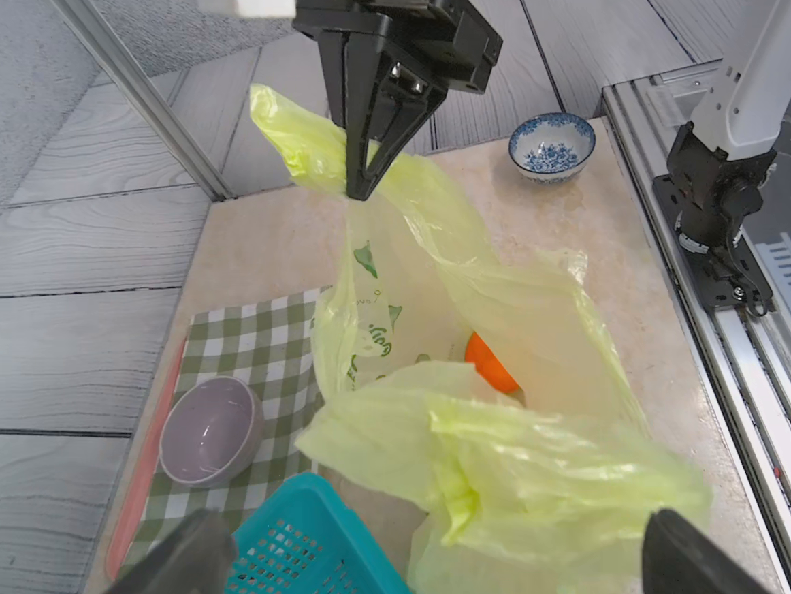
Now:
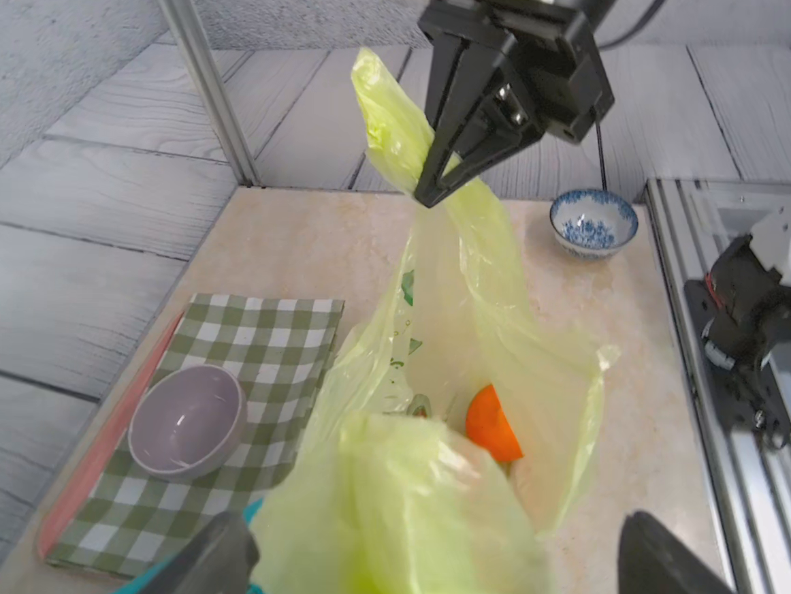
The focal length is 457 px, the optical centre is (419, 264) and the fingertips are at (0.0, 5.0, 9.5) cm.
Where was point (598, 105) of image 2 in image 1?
[487, 52]
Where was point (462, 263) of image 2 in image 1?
[415, 235]
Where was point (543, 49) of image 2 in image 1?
[420, 18]
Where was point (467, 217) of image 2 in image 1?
[403, 195]
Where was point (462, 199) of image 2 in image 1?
[394, 180]
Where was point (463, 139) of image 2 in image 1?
[375, 124]
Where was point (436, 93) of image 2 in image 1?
[335, 92]
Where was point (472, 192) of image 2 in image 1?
[400, 169]
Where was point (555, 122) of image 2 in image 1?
[454, 80]
